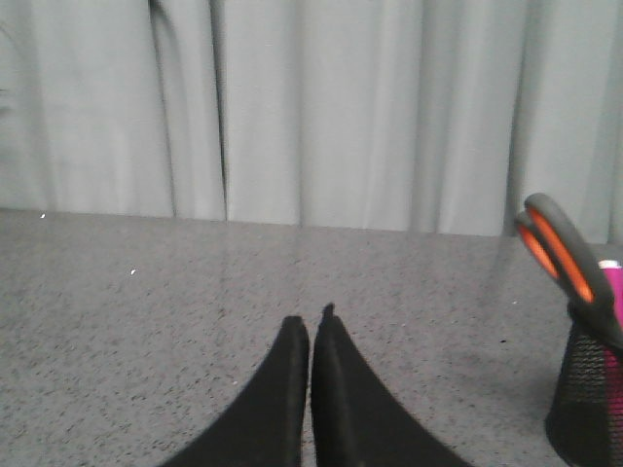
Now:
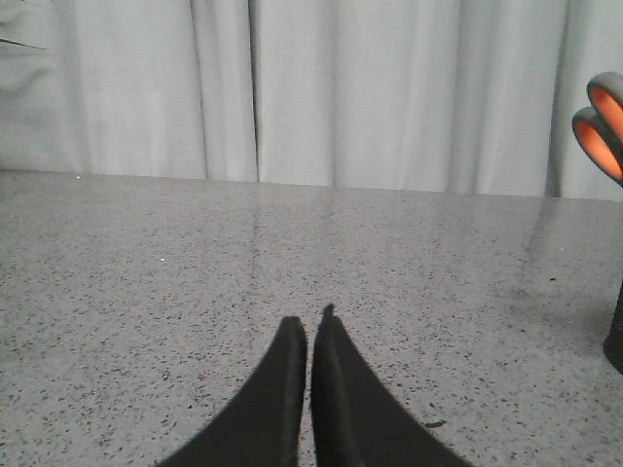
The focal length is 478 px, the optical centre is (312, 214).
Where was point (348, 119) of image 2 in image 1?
[315, 159]
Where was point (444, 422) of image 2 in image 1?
out of view
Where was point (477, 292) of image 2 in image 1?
[432, 358]
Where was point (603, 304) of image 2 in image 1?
[548, 370]
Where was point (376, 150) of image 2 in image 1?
[342, 189]
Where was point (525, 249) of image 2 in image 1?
[479, 304]
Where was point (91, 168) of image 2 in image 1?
[56, 206]
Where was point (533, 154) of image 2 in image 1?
[492, 195]
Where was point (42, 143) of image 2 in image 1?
[3, 180]
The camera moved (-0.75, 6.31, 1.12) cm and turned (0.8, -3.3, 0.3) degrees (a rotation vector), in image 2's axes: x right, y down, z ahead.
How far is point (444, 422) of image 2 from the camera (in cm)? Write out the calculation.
Match in image 1: out of view, so can't triangulate
Estimated depth ≈ 24.4 cm
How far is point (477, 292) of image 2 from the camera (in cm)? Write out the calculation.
Match in image 1: (432, 358)
Lens distortion: small
With the camera's turn undone = (432, 358) rotated by (-0.8, 3.3, -0.3) degrees = (463, 367)
Parallax in y = 367 - 292 = 75 px
Pixels from centre = 367 - 214 = 153 px
Depth = (focal length × move down - pixels from centre × move ahead) / parallax = (478 × 6.31 - 153 × 1.12) / 75 = (3016.18 - 171.36) / 75 = 2844.82 / 75 = 37.9 cm
